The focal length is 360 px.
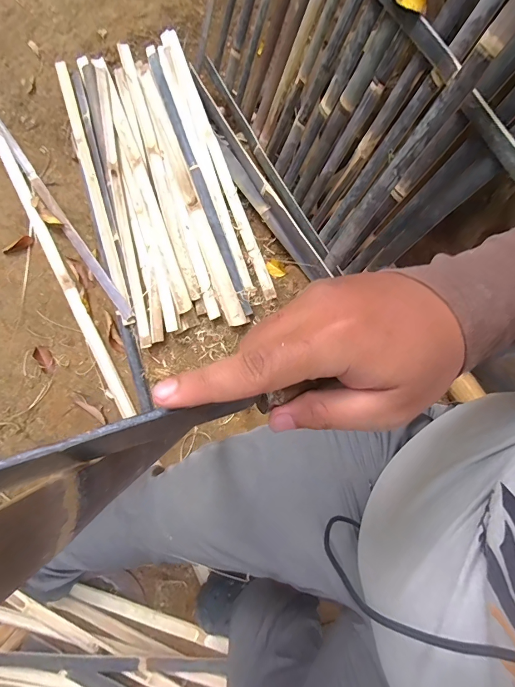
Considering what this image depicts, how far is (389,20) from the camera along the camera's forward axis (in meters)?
0.60

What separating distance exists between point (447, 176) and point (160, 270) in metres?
0.67

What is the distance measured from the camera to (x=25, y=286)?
37.12 inches

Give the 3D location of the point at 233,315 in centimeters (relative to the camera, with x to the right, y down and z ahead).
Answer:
(-6.0, -6.9, 89.4)

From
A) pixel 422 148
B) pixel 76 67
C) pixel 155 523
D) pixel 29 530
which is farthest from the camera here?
pixel 76 67

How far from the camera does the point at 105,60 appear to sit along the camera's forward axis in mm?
1111

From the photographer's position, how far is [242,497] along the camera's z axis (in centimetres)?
45.9

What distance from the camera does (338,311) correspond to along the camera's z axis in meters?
0.18

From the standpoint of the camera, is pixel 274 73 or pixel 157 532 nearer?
pixel 157 532

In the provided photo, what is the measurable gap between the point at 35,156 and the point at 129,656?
4.220ft

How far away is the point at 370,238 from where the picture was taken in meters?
0.88

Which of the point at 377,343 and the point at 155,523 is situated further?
the point at 155,523

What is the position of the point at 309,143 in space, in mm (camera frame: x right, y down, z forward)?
(122, -472, 849)

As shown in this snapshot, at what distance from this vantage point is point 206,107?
1.04 meters

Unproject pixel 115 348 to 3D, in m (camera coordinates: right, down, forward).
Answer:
(-0.362, 0.013, 0.916)

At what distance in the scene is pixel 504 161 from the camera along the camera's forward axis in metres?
0.53

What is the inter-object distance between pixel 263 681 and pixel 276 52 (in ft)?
4.03

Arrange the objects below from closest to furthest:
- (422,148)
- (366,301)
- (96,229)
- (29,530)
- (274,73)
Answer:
(29,530), (366,301), (422,148), (274,73), (96,229)

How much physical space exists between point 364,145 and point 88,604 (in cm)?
112.0

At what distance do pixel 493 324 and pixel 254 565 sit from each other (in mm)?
432

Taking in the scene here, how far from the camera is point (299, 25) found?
768 mm

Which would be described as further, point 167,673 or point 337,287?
point 167,673

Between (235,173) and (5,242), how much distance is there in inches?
25.41
